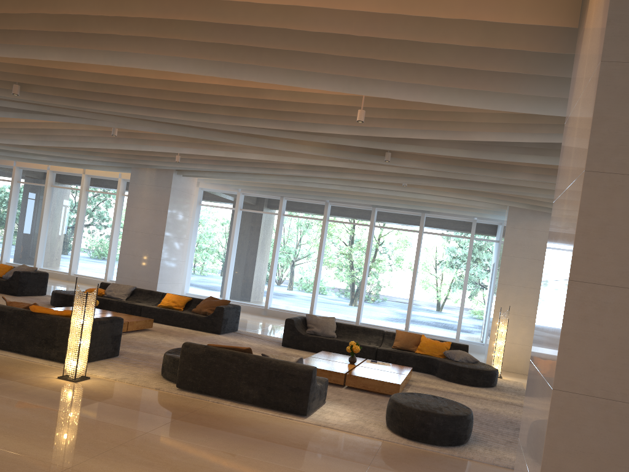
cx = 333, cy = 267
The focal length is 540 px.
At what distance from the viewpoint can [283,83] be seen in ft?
18.1

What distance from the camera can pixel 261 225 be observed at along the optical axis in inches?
641

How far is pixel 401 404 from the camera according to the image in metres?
6.00

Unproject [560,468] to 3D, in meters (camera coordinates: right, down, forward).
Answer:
(1.28, 1.13, 3.07)

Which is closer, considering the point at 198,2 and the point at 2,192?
the point at 198,2

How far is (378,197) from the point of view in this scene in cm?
1436

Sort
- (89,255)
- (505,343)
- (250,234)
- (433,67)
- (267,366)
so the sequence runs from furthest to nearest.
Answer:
(89,255)
(250,234)
(505,343)
(267,366)
(433,67)

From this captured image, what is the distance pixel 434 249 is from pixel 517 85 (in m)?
10.1

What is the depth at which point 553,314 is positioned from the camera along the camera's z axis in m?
3.44

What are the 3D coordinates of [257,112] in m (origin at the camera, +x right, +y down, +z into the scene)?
(-1.02, -2.10, 7.38)

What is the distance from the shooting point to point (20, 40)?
5.71 meters

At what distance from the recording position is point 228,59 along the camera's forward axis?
17.5 feet

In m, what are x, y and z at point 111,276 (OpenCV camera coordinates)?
(-7.13, 0.30, 17.49)

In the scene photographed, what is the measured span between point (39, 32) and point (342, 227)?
10.6 metres

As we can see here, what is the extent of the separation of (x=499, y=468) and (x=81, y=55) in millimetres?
6066

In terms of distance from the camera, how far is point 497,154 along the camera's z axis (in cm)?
745

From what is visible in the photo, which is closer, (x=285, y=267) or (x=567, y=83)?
(x=567, y=83)

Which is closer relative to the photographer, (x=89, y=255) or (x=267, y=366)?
(x=267, y=366)

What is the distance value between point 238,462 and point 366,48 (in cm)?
381

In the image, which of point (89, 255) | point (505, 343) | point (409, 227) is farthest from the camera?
point (89, 255)

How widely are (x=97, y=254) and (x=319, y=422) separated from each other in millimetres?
13996

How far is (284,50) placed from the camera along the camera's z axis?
5.28 meters

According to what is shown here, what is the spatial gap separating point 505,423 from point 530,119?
3881 millimetres
